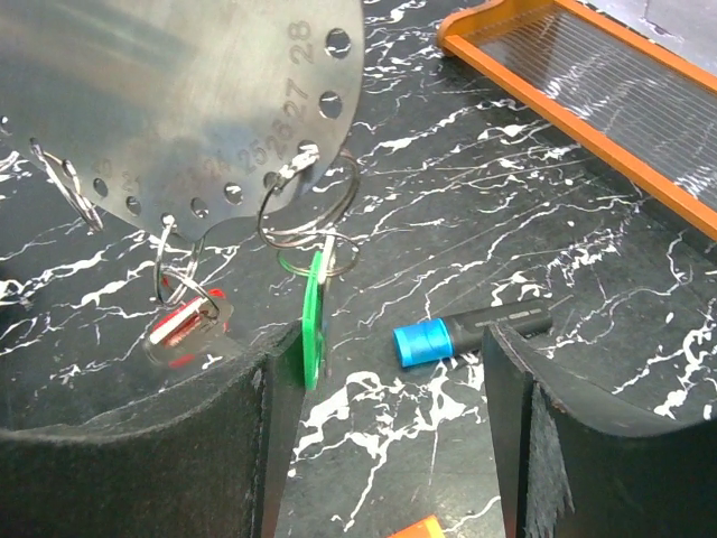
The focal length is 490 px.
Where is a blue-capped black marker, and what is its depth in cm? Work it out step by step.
Location: (430, 341)
Edges: (397, 349), (548, 311)
Span in the image = √((548 − 397)² + (349 − 311)²) = 156 px
Physical span ≈ 10.4 cm
Depth = focal length × physical span / span in the image = 490 × 10.4 / 156 = 32.7 cm
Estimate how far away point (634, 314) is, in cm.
33.9
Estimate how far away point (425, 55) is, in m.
0.526
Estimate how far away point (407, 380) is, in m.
0.305
